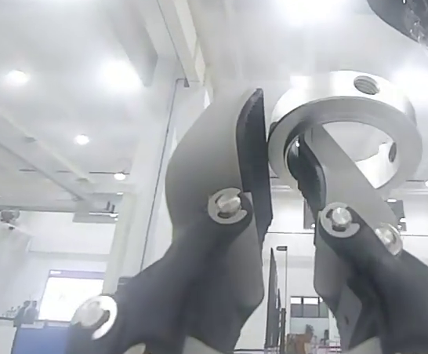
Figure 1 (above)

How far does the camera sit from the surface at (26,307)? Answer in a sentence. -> The camera depth at the surface at (26,307) is 6.26 m.
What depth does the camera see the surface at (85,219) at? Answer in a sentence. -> The photo places the surface at (85,219) at a depth of 7.23 m.
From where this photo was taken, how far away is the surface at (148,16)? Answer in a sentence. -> The surface at (148,16) appears at a camera distance of 4.75 m.
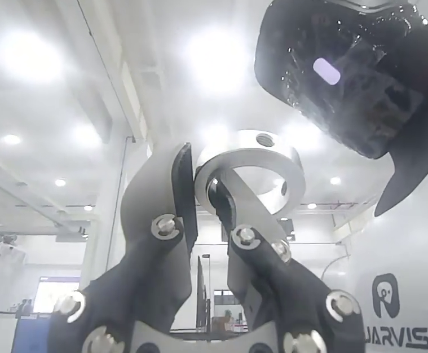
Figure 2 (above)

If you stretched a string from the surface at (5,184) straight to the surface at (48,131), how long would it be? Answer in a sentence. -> The surface at (5,184) and the surface at (48,131) are 1.37 m apart.
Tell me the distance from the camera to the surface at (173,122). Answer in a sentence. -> From where the picture was taken, the surface at (173,122) is about 6.10 m away.
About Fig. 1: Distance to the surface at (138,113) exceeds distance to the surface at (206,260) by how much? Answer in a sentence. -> The front-to-back separation from the surface at (206,260) back to the surface at (138,113) is 6.02 m.
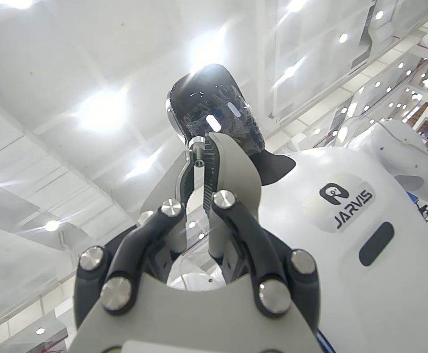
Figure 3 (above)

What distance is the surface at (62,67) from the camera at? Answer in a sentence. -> The distance from the camera to the surface at (62,67) is 3.29 m.
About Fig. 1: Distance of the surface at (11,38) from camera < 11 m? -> yes
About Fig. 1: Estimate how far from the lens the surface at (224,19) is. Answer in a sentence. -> The depth of the surface at (224,19) is 5.12 m.
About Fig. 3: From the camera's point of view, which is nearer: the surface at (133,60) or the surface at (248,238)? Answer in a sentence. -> Comparing how far the surface at (133,60) and the surface at (248,238) are from the camera, the nearer is the surface at (248,238).
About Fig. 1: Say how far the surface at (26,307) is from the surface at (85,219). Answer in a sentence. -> The surface at (26,307) and the surface at (85,219) sit about 1.60 m from each other.
